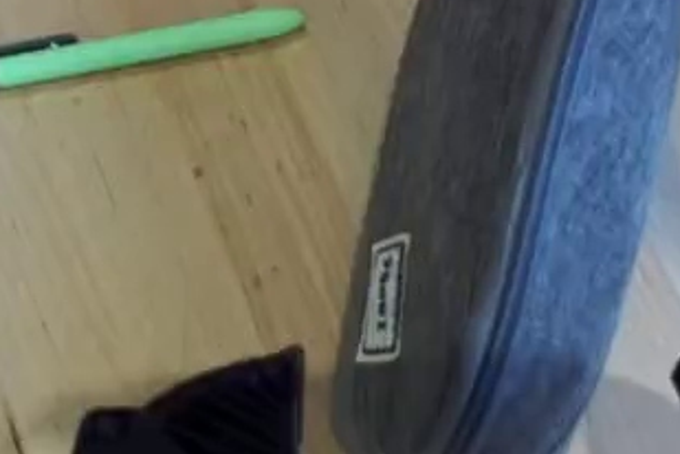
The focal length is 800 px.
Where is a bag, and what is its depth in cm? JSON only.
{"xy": [542, 53], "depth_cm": 18.3}
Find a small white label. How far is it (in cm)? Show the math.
Pixel: (381, 344)
Edges: (377, 361), (388, 238)
Apparent span = √((388 - 377)² + (361 - 238)²) = 123 px
Real span ≈ 3.6 cm
Distance from the camera = focal length · real span / apparent span = 800 · 3.6 / 123 = 23.4 cm
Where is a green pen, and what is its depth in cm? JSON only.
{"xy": [42, 60], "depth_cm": 29.0}
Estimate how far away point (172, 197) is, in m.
0.289
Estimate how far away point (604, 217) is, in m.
0.202
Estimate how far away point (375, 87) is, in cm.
29.2
